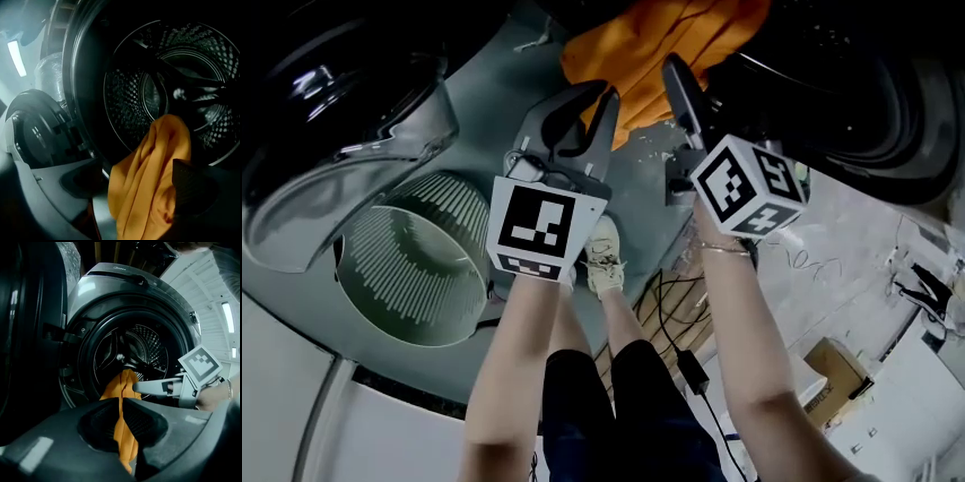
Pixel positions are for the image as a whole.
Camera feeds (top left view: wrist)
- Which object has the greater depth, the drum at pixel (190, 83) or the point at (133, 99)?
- the point at (133, 99)
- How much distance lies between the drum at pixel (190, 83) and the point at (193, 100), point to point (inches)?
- 3.8 inches
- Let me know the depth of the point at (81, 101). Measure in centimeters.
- 19.9 centimeters
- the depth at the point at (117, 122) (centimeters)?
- 41.2 centimeters
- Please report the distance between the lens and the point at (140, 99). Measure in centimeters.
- 52.2 centimeters
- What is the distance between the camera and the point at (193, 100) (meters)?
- 0.305 meters
